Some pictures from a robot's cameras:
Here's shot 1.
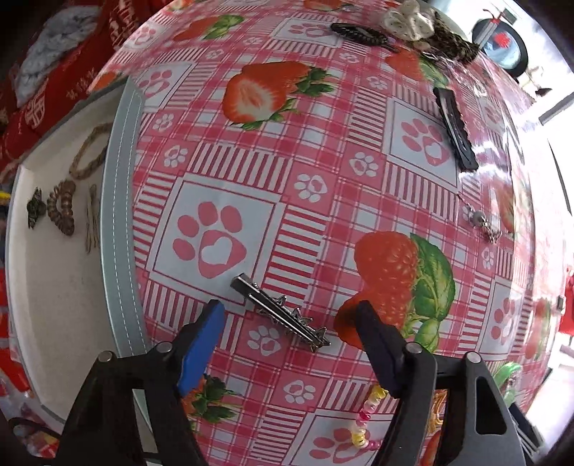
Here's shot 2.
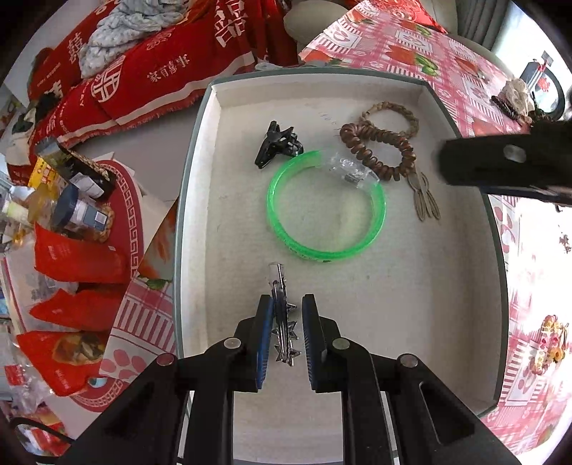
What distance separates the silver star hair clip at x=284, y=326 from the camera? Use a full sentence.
From the lens, the silver star hair clip at x=284, y=326 is about 12.5cm away.

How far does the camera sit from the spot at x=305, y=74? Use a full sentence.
Judging by eye, the spot at x=305, y=74 is 15.1cm from the camera.

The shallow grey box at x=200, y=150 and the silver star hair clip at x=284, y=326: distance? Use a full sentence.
Taking depth into account, the shallow grey box at x=200, y=150 and the silver star hair clip at x=284, y=326 are 13.4cm apart.

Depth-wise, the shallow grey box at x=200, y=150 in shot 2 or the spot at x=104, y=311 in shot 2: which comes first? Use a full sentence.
Between the shallow grey box at x=200, y=150 in shot 2 and the spot at x=104, y=311 in shot 2, the lens is nearest to the shallow grey box at x=200, y=150 in shot 2.

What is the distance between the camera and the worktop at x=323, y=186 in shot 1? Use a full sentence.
Measured from the camera, the worktop at x=323, y=186 in shot 1 is 13.0cm away.

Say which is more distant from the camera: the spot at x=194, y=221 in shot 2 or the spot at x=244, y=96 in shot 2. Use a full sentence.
Comparing how far the spot at x=194, y=221 in shot 2 and the spot at x=244, y=96 in shot 2 are from the camera, the farther is the spot at x=244, y=96 in shot 2.

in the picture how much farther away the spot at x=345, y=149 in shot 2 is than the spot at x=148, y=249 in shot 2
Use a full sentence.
The range offset of the spot at x=345, y=149 in shot 2 beyond the spot at x=148, y=249 in shot 2 is 2.3cm.

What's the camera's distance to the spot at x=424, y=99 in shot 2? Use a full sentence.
Relative to the camera, the spot at x=424, y=99 in shot 2 sits at a depth of 15.2cm.

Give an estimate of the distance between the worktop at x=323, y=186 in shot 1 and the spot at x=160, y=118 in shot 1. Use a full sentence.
Measured point to point, the worktop at x=323, y=186 in shot 1 and the spot at x=160, y=118 in shot 1 are 14.4cm apart.

